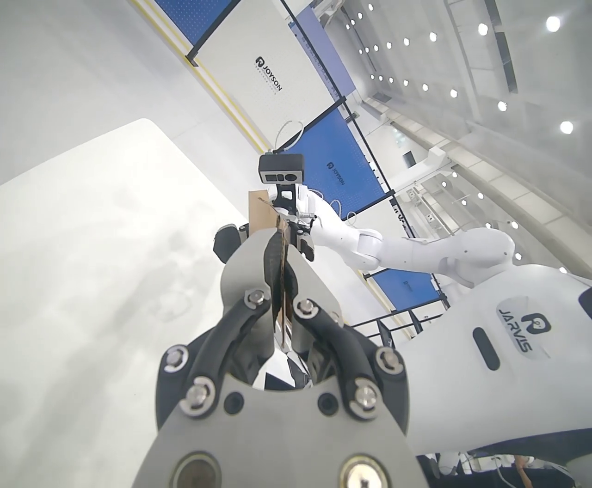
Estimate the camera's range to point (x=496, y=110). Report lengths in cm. About 372.7 cm.
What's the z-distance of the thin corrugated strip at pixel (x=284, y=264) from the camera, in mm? About 118 mm.
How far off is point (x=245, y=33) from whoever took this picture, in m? About 2.229 m.
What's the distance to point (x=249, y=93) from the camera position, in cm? About 260.6 cm.
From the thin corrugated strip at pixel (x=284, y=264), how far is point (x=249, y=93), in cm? About 313.9 cm.
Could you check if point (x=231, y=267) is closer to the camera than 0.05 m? Nope.
